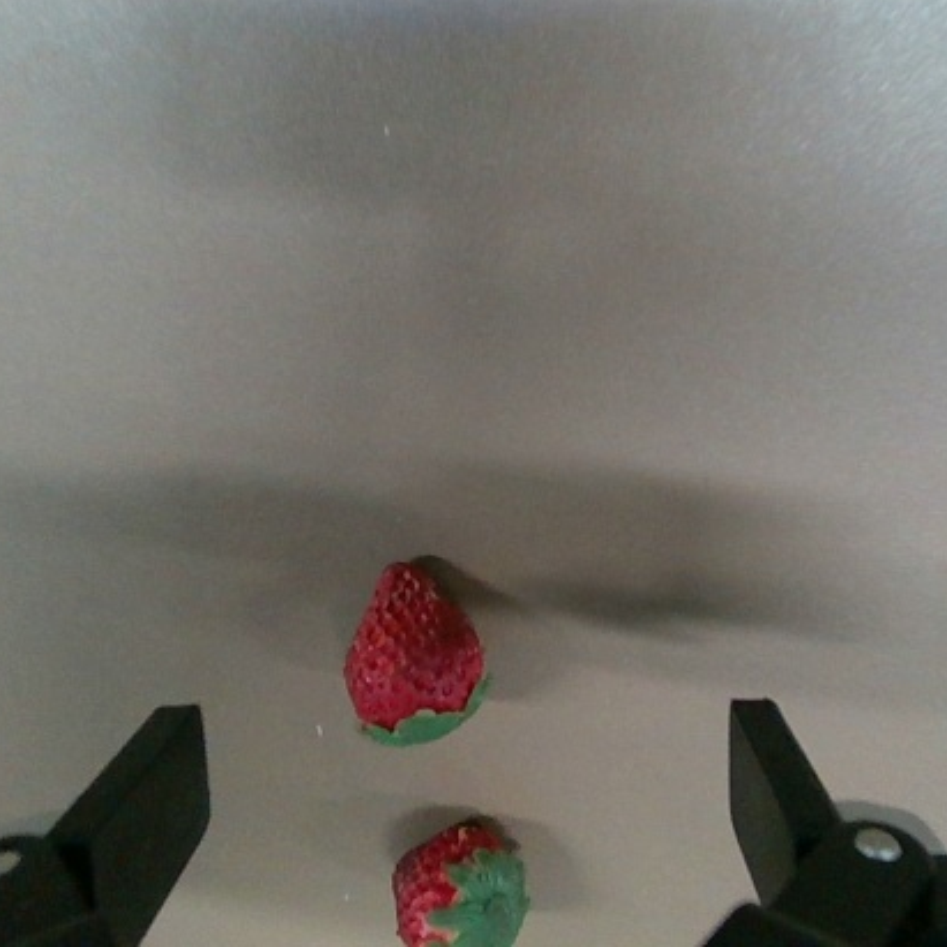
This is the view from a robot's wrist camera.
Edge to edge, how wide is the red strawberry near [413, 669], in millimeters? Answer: 29
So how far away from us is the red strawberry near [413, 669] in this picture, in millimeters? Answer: 185
